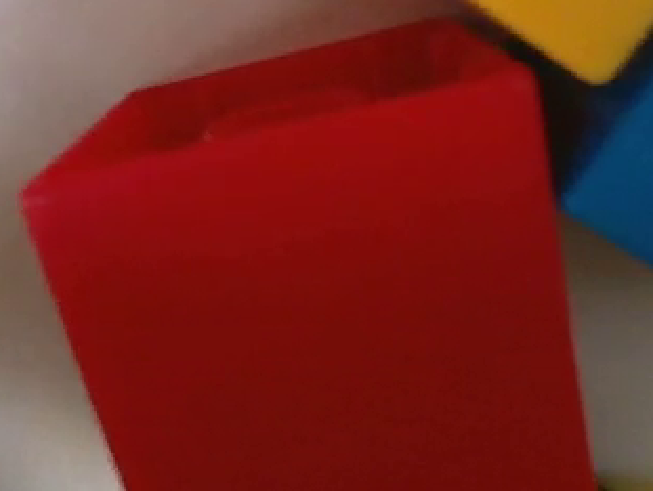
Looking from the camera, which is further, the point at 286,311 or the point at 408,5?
the point at 408,5

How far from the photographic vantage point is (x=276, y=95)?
0.239 feet

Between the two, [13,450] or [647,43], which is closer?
[647,43]

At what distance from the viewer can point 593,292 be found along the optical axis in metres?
0.09

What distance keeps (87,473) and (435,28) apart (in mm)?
62

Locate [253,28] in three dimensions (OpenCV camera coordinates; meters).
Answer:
(-0.007, -0.020, 0.076)

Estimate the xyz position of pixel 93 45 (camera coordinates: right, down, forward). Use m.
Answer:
(-0.022, -0.019, 0.076)

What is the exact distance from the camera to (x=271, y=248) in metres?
0.05

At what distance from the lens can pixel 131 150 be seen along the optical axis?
6.2 cm

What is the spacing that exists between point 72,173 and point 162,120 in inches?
0.95

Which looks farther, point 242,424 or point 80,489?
point 80,489

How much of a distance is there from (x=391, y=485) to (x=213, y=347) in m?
0.02

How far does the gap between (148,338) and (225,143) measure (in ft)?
0.04

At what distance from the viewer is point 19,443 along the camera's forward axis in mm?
93

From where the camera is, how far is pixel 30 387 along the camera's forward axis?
90 mm

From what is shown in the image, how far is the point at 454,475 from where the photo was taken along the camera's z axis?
0.06 metres

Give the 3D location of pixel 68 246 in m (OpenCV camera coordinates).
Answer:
(-0.016, 0.000, 0.050)

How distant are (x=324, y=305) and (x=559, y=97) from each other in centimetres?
2.3

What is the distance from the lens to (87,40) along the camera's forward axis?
76 mm

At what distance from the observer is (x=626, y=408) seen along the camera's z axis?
0.09 metres
